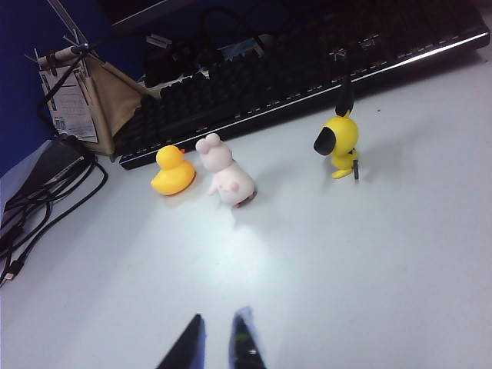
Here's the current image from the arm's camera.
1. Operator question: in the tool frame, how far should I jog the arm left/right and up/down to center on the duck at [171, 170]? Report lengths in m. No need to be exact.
To center the duck at [171, 170] on the tool axis, the gripper moves 0.08 metres to the left and 0.10 metres down.
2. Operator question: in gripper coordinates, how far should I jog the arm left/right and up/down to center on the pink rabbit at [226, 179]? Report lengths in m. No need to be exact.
Go 0.02 metres to the left and 0.08 metres down.
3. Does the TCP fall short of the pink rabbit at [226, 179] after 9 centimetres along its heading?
Yes.
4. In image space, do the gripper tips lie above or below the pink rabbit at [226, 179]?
The gripper tips appear below the pink rabbit at [226, 179] in the shot.
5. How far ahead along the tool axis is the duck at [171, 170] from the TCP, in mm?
264 millimetres ahead.
